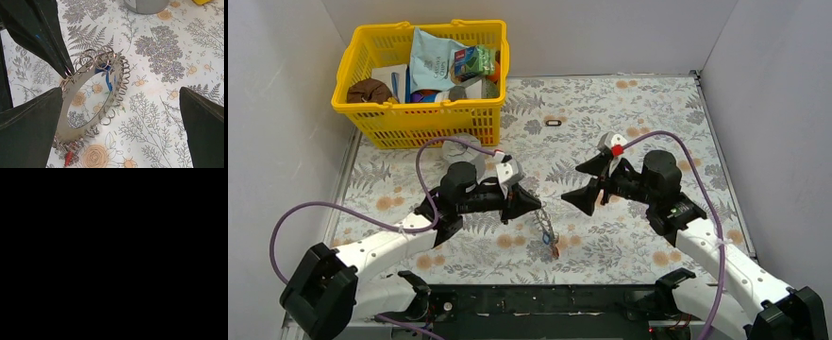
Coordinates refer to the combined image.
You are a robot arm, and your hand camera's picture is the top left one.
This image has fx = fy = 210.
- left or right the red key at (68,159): left
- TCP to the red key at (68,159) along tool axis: 1.3 cm
